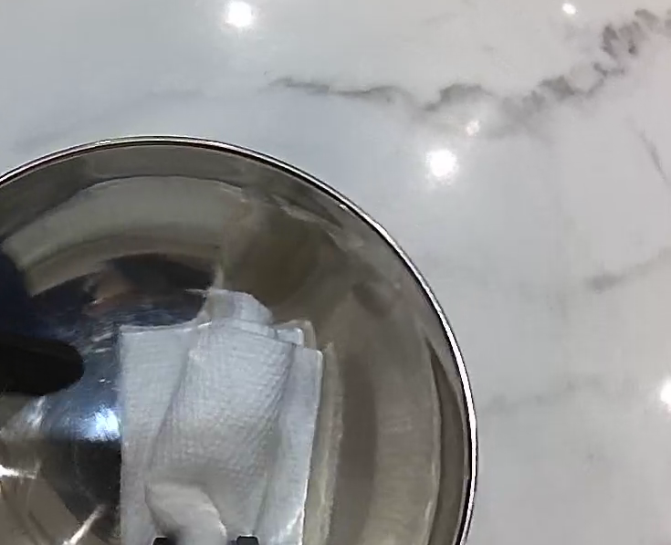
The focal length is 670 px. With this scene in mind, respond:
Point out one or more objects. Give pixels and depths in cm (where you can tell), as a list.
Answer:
- steel bowl (392,387)
- folded white paper towel (213,418): 14.2 cm

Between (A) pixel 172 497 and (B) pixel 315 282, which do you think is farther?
(B) pixel 315 282

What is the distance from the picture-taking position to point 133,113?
30.0 centimetres

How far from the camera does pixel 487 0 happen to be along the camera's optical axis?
36.2 centimetres

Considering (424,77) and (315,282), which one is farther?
(424,77)

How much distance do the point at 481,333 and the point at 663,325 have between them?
10.9cm

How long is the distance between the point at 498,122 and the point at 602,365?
129 mm

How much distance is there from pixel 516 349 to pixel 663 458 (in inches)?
3.94

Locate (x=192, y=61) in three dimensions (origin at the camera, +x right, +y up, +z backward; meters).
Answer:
(-0.064, 0.102, -0.313)

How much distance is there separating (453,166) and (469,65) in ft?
0.207

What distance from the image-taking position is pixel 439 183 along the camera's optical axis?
1.052ft

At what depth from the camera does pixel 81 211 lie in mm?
158

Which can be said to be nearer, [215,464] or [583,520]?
[215,464]

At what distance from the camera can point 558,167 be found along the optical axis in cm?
33.8

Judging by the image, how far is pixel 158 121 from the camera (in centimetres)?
30.1

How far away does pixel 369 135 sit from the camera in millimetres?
320

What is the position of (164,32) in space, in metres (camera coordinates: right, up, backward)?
(-0.078, 0.120, -0.315)

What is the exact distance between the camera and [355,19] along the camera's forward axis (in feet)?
1.111
